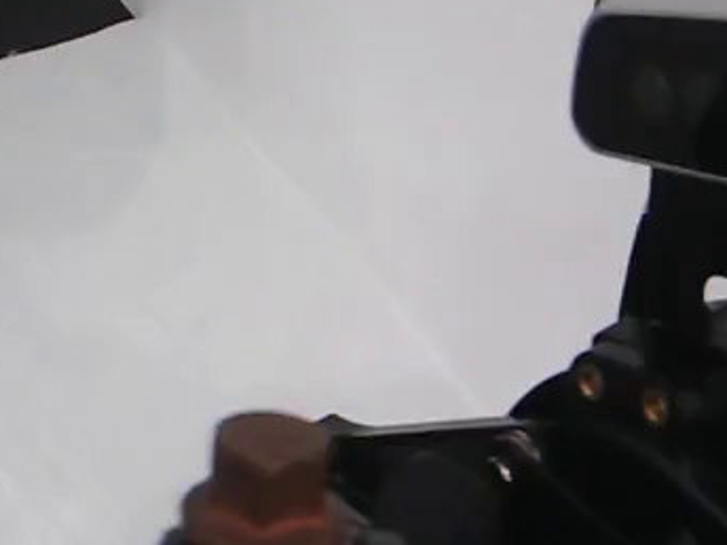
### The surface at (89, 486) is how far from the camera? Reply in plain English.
The estimated depth of the surface at (89, 486) from the camera is 40.4 centimeters.

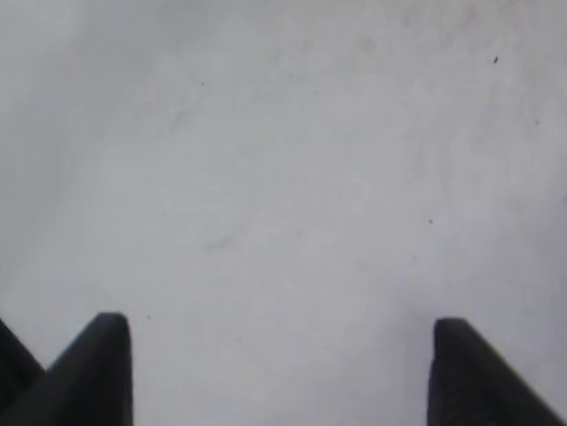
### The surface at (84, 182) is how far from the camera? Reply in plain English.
The estimated depth of the surface at (84, 182) from the camera is 30.5 centimeters.

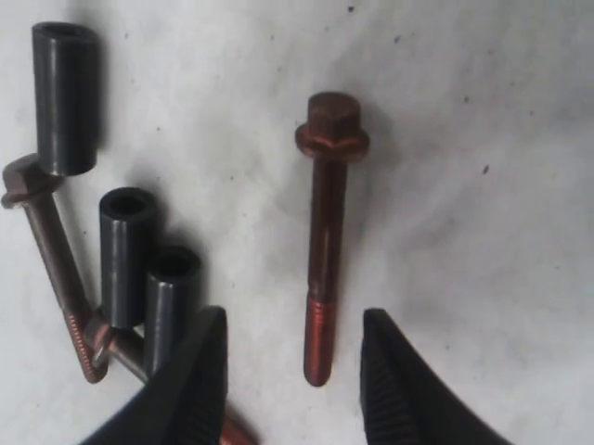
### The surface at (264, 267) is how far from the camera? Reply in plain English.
The estimated depth of the surface at (264, 267) from the camera is 13.4 centimeters.

